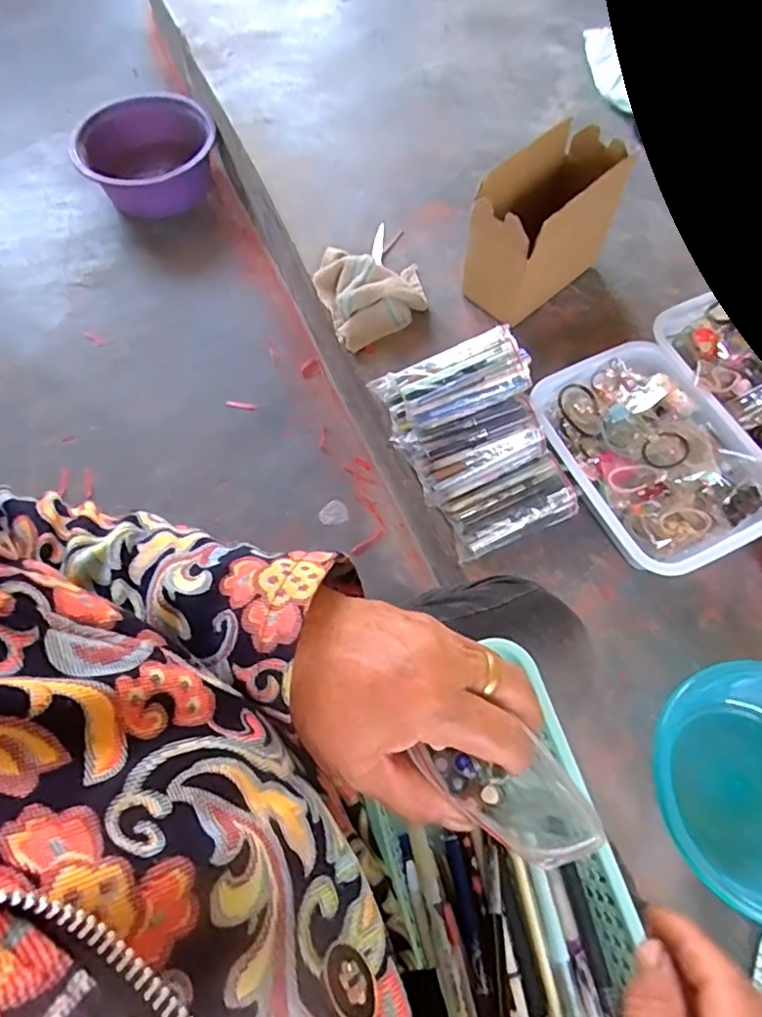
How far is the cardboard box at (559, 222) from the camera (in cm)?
78.1
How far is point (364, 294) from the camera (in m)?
0.805
